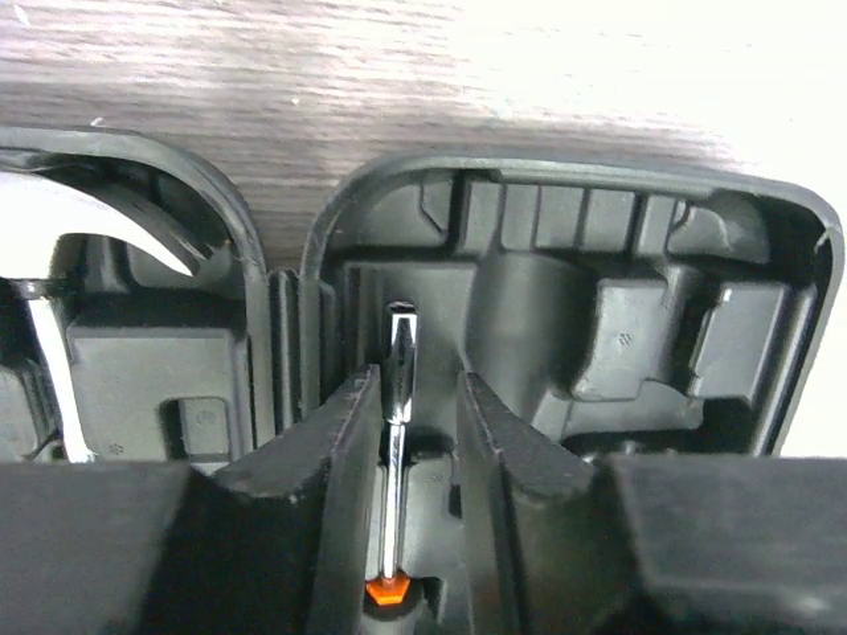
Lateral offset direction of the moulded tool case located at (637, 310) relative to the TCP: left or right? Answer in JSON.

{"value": "right"}

